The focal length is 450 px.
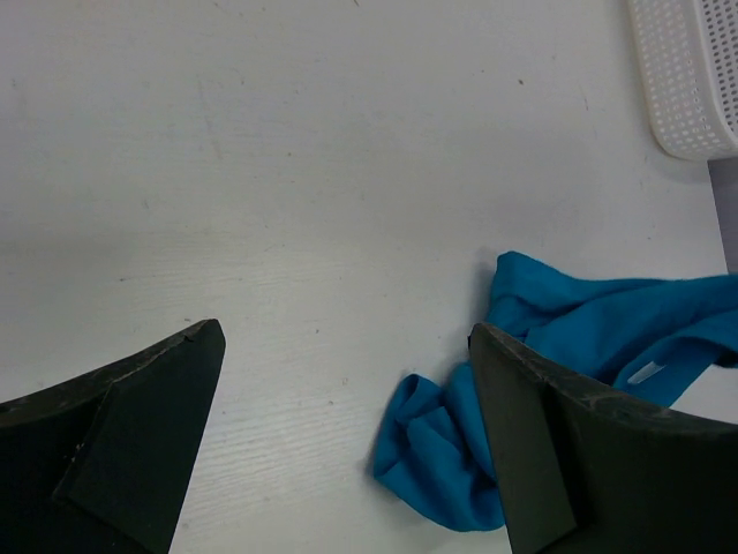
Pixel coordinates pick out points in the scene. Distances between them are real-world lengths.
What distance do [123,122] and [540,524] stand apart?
1.050 ft

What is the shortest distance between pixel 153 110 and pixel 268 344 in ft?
0.587

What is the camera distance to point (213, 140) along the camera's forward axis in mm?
323

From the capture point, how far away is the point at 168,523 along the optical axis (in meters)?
0.111

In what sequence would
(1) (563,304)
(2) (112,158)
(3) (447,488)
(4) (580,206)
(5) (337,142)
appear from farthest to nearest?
(4) (580,206)
(1) (563,304)
(5) (337,142)
(3) (447,488)
(2) (112,158)

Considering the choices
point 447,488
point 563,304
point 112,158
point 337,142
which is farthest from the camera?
point 563,304

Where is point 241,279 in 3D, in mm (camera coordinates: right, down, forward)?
(-84, -1, 321)

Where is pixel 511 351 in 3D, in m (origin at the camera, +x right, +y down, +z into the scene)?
(0.038, 0.017, 0.113)

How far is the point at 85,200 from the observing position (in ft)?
0.920

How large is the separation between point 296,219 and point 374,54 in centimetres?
17.3

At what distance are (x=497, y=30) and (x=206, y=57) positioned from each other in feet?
1.042

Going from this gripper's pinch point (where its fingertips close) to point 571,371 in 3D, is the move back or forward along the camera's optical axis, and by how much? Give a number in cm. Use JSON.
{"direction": "back", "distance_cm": 5.2}

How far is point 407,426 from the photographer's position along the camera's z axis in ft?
1.118

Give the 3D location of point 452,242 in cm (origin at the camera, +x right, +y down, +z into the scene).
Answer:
(8.5, -3.5, 41.7)

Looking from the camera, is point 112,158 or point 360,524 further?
point 360,524

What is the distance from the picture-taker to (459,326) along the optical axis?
0.410m

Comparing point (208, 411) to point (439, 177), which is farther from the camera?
point (439, 177)

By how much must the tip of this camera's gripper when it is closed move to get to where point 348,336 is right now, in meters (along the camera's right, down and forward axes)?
(-0.004, 0.026, 0.207)

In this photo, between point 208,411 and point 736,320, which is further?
point 736,320

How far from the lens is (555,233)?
0.486 metres

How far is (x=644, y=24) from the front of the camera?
587mm

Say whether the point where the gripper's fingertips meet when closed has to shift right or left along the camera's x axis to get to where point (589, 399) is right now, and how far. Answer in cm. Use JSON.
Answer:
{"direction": "right", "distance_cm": 4.7}

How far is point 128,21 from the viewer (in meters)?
0.304

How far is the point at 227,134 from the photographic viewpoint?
0.328 meters

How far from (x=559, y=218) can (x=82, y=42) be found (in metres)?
0.455

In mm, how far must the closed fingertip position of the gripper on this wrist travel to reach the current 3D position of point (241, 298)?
188

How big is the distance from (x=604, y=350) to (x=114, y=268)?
37.4 cm
